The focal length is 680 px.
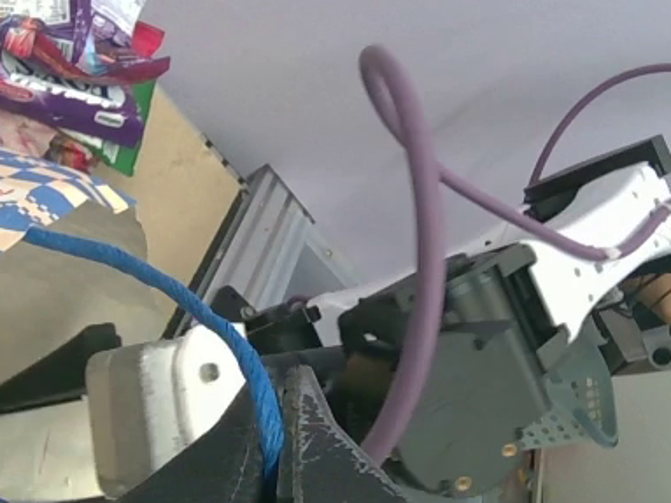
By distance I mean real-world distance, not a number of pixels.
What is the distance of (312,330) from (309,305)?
0.023 m

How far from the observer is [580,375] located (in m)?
1.039

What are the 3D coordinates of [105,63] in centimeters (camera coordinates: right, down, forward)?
(-16.5, -13.4, 48.7)

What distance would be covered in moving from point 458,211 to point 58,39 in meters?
0.490

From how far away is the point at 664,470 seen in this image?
2588 millimetres

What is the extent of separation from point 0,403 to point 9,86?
0.933ft

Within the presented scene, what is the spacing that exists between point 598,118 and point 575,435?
47.4 cm

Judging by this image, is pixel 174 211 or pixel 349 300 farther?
pixel 174 211

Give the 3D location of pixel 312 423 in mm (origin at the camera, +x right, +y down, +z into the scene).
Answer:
(-4, 27, 106)

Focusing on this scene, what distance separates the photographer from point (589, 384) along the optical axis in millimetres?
1042

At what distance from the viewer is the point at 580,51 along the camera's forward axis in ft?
2.194

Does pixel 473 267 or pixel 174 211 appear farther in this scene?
pixel 174 211

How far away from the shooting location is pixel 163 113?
0.739m

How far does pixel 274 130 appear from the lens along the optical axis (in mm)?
803

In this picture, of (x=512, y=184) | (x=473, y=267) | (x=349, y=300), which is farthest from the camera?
(x=512, y=184)

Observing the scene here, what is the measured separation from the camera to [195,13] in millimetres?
725

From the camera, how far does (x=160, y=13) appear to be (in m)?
0.733

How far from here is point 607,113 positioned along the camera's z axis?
2.310 feet

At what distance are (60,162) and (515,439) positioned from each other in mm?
412

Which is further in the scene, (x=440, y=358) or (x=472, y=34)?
(x=472, y=34)

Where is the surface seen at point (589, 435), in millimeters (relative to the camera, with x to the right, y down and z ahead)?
(354, 256, 948)

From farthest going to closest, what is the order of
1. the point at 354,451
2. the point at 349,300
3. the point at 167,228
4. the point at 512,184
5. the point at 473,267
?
the point at 512,184
the point at 167,228
the point at 349,300
the point at 473,267
the point at 354,451

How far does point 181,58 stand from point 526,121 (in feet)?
1.265
